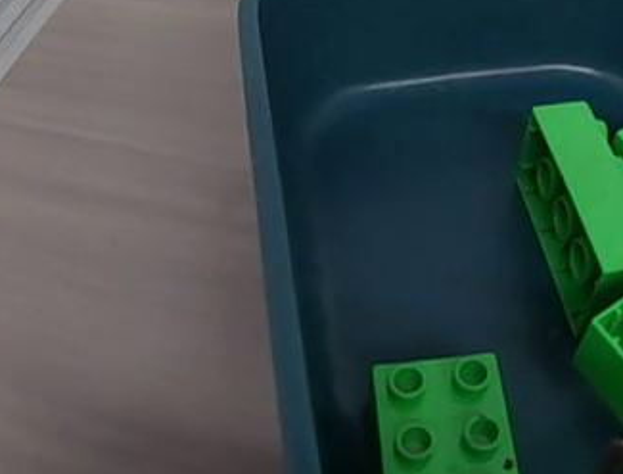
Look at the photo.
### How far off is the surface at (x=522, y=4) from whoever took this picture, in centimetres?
approximately 27.8cm

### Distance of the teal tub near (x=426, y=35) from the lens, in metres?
approximately 0.282m

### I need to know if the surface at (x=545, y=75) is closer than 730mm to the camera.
yep

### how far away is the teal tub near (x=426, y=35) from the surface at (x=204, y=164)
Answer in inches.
approximately 3.6in

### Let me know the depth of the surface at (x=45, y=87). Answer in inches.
approximately 11.9in

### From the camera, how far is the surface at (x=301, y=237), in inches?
approximately 9.8in

